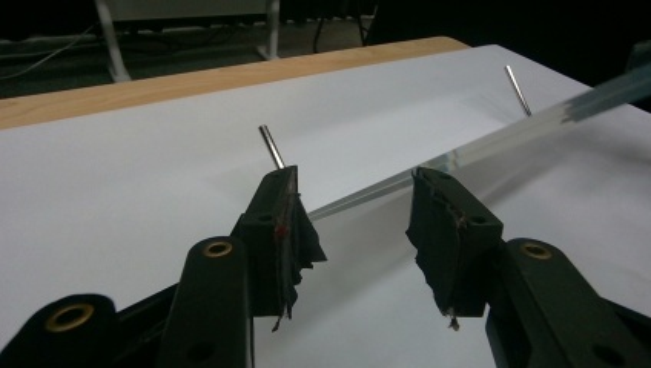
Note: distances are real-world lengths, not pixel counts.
The distance separating point (x=504, y=201) and point (x=630, y=177) is roughly 175mm.
Between point (x=593, y=224) and point (x=630, y=177), the lens is nearest to point (x=593, y=224).
In camera coordinates, point (x=74, y=178) has a depth of 227mm.
The picture puts point (x=504, y=201) at a depth of 279mm.
The distance between the camera and point (x=209, y=121) comes out to 299mm.
